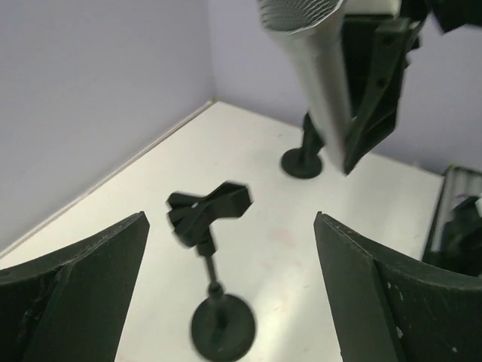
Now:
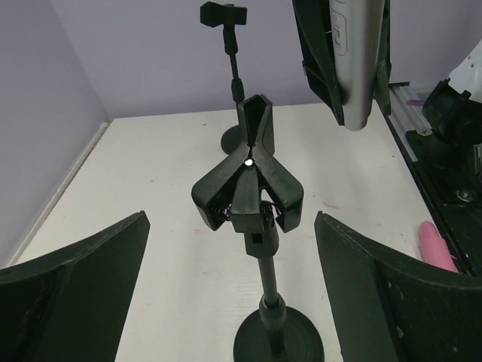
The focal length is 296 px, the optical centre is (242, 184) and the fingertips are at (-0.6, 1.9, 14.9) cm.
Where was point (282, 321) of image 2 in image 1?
[220, 302]
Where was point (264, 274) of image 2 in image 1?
[209, 267]
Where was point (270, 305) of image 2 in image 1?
[212, 290]
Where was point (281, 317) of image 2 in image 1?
[220, 300]
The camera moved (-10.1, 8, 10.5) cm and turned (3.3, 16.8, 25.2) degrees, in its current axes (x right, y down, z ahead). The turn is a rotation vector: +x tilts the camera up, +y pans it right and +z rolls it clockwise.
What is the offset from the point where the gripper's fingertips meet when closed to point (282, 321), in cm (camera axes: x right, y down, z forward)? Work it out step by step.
Same point in image 1: (220, 302)
Lens distortion: small
Corrected for the turn = (220, 302) rotated by (-3.3, -16.8, -25.2) degrees = (191, 345)
Shift in x = 191 − 282 = -91 px
Pixels from centre = 191 − 242 = -51 px
Depth = (focal length × move right − pixels from centre × move ahead) ÷ shift = (296 × (-10.1) − (-51) × 10.5) ÷ (-91) = (-2989.6 − (-535.5)) ÷ (-91) = -2454.1 ÷ (-91) = 27.0 cm
Right of the camera = (x − centre x) × depth ÷ focal length = (282 − 242) × 27.0 ÷ 296 = 3.6 cm
Down from the camera = (y − centre y) × depth ÷ focal length = (321 − 184) × 27.0 ÷ 296 = 12.5 cm
Offset = (right, down, depth) − fingertips = (3.6, 12.5, 27.0) − (-0.6, 1.9, 14.9) = (4.2, 10.6, 12.1) cm
Is that point where the fingertips would close? no
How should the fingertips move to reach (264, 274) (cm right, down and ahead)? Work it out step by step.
Same point in image 1: (209, 267)
Lens distortion: small
Corrected for the turn = (209, 267) rotated by (-3.3, -16.8, -25.2) degrees = (164, 317)
Shift in x = 164 − 264 = -100 px
Pixels from centre = 164 − 242 = -78 px
Depth = (focal length × move right − pixels from centre × move ahead) ÷ shift = (296 × (-10.1) − (-78) × 10.5) ÷ (-100) = (-2989.6 − (-819)) ÷ (-100) = -2170.6 ÷ (-100) = 21.7 cm
Right of the camera = (x − centre x) × depth ÷ focal length = (264 − 242) × 21.7 ÷ 296 = 1.6 cm
Down from the camera = (y − centre y) × depth ÷ focal length = (274 − 184) × 21.7 ÷ 296 = 6.6 cm
Offset = (right, down, depth) − fingertips = (1.6, 6.6, 21.7) − (-0.6, 1.9, 14.9) = (2.2, 4.7, 6.8) cm
Is that point where the fingertips would close? no
